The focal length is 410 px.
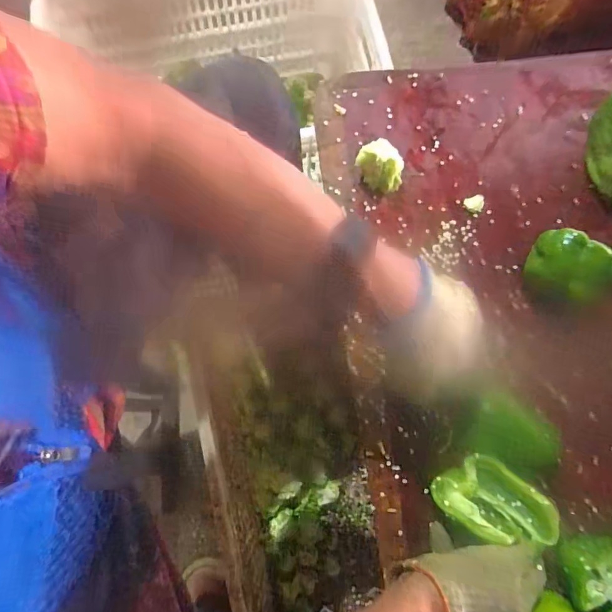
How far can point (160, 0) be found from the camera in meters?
0.762

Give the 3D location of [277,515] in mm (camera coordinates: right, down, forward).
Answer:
(-47, 348, 642)

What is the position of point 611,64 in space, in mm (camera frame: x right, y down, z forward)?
(376, -293, 568)

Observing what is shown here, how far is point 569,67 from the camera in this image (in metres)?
0.566

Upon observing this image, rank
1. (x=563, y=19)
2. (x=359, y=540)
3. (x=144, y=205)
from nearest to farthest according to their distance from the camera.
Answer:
(x=144, y=205) → (x=359, y=540) → (x=563, y=19)

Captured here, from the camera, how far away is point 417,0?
108.1 centimetres

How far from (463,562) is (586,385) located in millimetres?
238

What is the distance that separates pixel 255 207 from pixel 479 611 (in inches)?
12.87

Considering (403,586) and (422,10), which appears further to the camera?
(422,10)

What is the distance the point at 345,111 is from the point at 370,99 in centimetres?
3.5

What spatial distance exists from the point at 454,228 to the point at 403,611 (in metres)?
0.382

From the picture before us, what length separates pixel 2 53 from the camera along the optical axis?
189 millimetres

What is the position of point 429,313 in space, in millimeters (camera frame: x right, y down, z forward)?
(91, 8, 310)

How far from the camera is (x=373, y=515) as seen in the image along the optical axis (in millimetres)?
684

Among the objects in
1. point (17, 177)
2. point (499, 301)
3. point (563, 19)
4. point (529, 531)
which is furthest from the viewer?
point (563, 19)

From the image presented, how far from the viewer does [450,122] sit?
535 millimetres

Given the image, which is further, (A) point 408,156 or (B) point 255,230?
(A) point 408,156

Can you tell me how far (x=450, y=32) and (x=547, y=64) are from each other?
1.884ft

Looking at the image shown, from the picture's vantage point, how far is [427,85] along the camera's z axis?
0.549 meters

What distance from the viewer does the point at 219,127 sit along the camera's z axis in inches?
10.88

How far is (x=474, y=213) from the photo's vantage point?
49.1 cm

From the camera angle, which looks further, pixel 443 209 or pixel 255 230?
pixel 443 209

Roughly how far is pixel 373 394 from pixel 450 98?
374 mm
